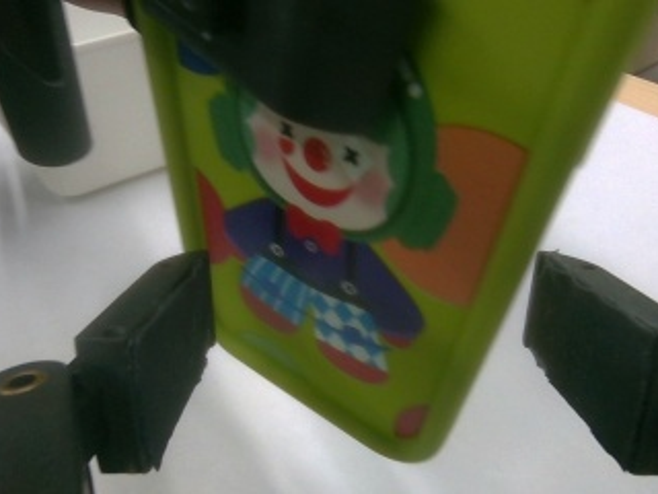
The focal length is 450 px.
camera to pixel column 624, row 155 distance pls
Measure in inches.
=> 11.8 inches from the camera.
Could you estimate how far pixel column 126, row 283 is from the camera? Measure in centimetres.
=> It's 24.7 centimetres away.
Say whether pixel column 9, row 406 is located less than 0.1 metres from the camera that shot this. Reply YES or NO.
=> YES
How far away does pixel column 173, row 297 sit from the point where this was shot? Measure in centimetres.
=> It's about 7.6 centimetres away.
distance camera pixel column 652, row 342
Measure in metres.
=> About 0.068 metres.
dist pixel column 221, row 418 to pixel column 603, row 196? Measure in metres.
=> Approximately 0.252 metres.
